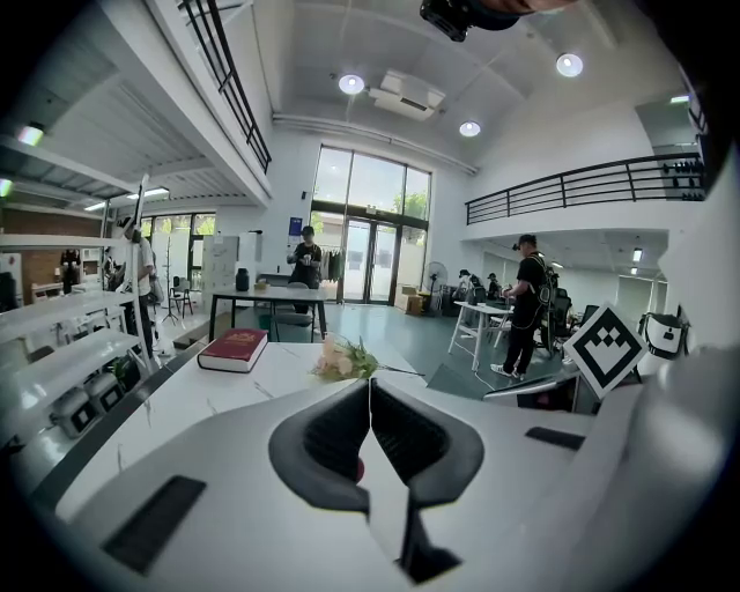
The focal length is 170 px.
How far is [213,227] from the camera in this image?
348.3 centimetres

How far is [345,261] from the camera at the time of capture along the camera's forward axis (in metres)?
4.736

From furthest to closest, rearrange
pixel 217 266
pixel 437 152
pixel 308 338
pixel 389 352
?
pixel 437 152 → pixel 217 266 → pixel 308 338 → pixel 389 352

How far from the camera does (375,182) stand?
4.594m

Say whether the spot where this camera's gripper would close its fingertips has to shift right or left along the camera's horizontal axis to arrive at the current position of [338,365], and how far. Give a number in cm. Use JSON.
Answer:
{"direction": "left", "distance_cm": 8.5}

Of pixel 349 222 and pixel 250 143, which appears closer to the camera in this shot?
pixel 250 143

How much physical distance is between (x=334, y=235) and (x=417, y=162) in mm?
3380

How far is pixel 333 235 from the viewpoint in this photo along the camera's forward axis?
14.893 feet

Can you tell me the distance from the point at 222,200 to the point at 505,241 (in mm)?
7748

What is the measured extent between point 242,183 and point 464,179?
6.210 metres

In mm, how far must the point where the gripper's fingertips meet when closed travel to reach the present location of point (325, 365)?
396

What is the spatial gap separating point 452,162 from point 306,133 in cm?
431.7

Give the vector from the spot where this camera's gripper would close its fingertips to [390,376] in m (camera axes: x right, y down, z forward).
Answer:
(0.059, 0.198, 0.375)

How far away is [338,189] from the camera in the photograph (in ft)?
14.322

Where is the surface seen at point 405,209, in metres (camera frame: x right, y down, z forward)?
(1.130, -2.437, 4.924)

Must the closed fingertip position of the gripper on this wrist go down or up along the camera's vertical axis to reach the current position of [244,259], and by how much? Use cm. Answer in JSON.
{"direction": "up", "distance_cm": 77.9}

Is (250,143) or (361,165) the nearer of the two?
(250,143)

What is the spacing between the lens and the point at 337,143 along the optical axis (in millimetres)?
4008

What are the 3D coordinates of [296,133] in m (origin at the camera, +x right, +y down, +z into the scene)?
(-1.918, -4.275, 3.605)

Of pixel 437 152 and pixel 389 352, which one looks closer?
pixel 389 352

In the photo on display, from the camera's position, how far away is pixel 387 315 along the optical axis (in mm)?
4307

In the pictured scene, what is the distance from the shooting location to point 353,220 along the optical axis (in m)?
4.648

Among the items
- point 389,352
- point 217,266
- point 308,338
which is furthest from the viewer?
point 217,266

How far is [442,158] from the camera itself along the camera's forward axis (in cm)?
431.4

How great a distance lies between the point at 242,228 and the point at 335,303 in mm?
3140

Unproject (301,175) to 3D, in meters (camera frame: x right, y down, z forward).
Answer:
(-1.693, -2.970, 3.862)

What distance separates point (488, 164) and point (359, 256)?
4912mm
